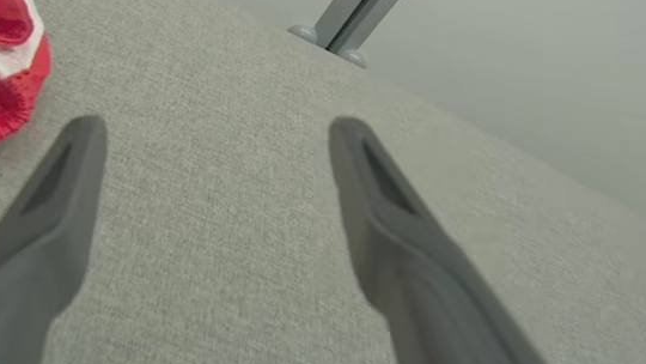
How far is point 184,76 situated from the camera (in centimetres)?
29.2

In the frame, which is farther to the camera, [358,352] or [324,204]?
[324,204]

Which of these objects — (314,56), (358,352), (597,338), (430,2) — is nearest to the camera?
(358,352)

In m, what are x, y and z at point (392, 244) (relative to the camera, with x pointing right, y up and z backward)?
(0.009, -0.008, -0.083)

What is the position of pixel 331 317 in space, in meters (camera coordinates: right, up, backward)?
(0.003, -0.052, -0.242)

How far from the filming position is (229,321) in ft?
0.701

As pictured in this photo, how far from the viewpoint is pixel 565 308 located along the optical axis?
1.106ft

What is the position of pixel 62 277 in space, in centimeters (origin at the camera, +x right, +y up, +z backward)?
(-3.7, -1.4, -8.1)

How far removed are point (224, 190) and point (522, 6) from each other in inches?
21.78

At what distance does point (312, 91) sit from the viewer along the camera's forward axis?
13.91 inches

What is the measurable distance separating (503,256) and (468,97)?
0.474 m

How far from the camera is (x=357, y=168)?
0.307 feet

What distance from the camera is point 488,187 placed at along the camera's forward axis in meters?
0.386

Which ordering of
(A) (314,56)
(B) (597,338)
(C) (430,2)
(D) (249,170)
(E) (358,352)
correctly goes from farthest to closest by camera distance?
1. (C) (430,2)
2. (A) (314,56)
3. (B) (597,338)
4. (D) (249,170)
5. (E) (358,352)

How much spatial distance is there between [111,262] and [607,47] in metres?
0.689

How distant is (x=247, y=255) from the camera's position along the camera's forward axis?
0.237 m

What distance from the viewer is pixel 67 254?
0.081m

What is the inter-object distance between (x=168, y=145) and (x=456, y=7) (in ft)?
1.735

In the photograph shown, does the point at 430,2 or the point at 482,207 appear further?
the point at 430,2

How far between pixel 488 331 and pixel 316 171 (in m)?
0.227

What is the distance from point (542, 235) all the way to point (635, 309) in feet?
0.218

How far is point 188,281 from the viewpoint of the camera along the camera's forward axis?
0.214m

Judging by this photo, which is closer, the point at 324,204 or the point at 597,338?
the point at 324,204
